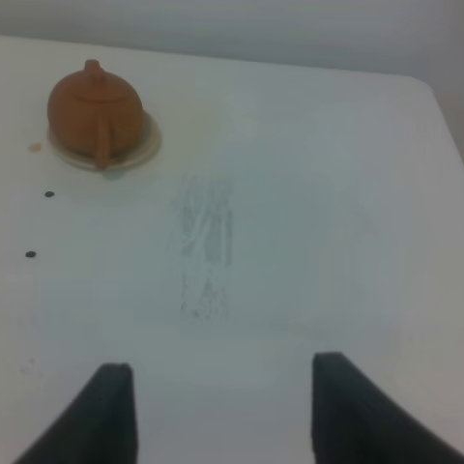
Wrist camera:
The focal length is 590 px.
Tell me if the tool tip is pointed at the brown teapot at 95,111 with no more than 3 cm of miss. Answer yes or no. no
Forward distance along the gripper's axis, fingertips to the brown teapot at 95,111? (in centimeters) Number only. 43.1
